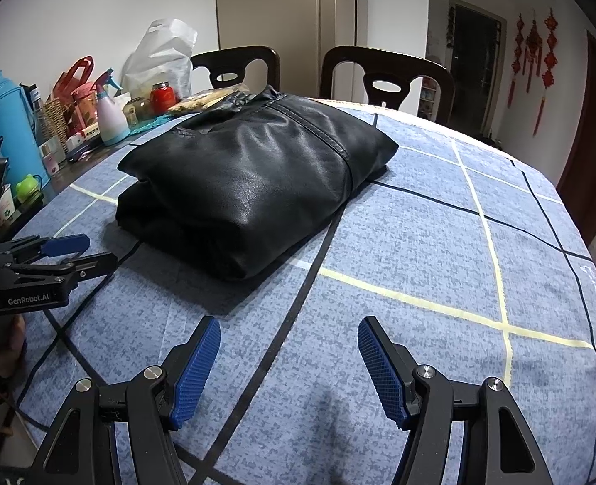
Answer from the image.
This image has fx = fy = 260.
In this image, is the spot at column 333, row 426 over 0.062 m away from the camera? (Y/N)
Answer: Y
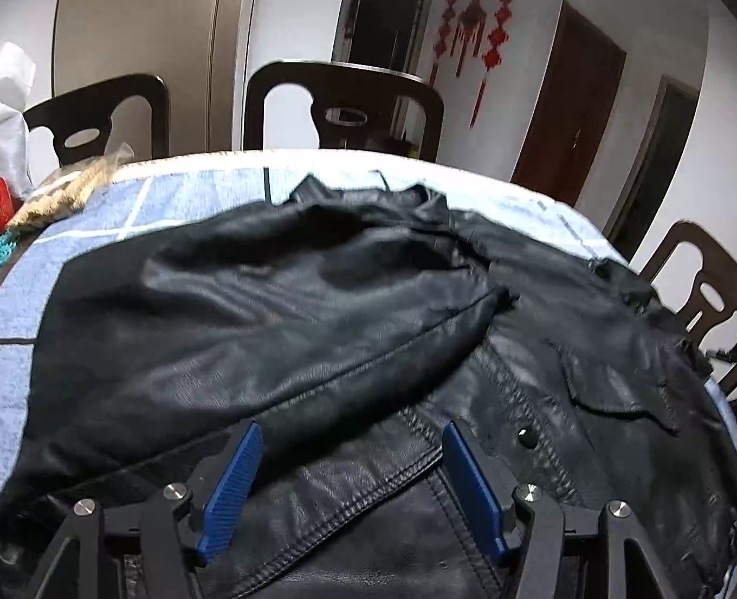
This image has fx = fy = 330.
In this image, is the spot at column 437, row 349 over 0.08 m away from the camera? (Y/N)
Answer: Y
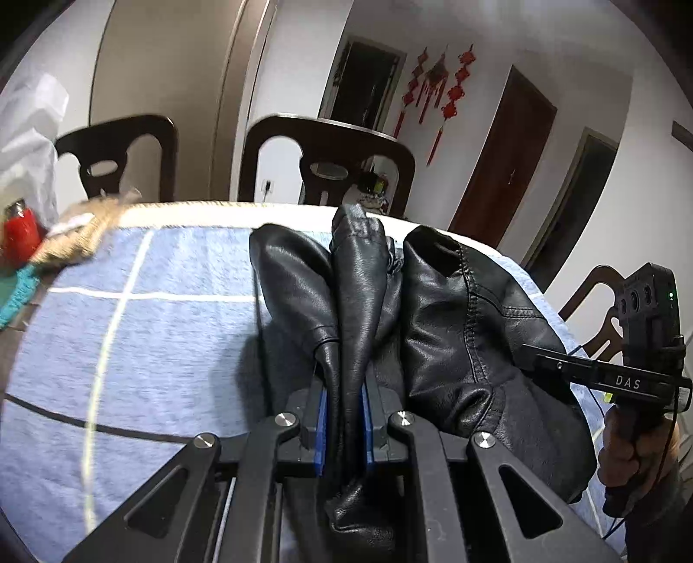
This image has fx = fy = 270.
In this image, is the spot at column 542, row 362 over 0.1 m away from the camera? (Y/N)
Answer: Y
